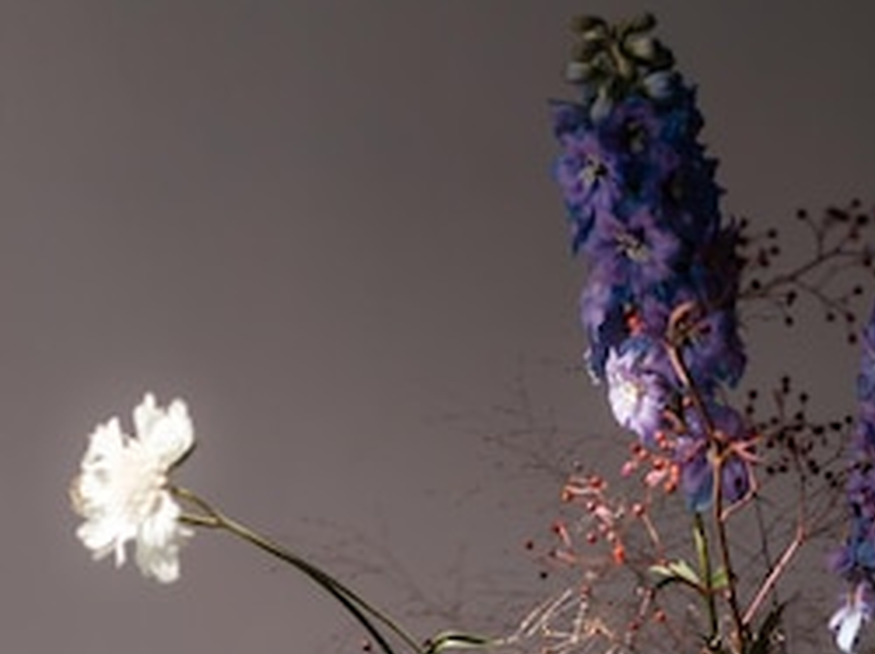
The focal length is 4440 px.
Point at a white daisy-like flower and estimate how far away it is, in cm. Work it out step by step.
Pixel: (134, 487)
Edges: (124, 561), (148, 396)
Size in the image = √((148 − 124)² + (561 − 396)²) = 167 px
Physical size ≈ 6.7 cm
Depth = focal length × physical size ÷ size in the image = 4440 × 6.7 ÷ 167 = 178.1 cm
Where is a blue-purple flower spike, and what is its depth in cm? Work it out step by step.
Pixel: (652, 253)
Edges: (600, 19), (701, 505)
Size in the image = √((701 − 600)² + (505 − 19)²) = 496 px
Physical size ≈ 20.3 cm
Depth = focal length × physical size ÷ size in the image = 4440 × 20.3 ÷ 496 = 181.7 cm
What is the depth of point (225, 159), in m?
2.200
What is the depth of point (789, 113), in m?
2.365
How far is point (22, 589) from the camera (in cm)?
218.2
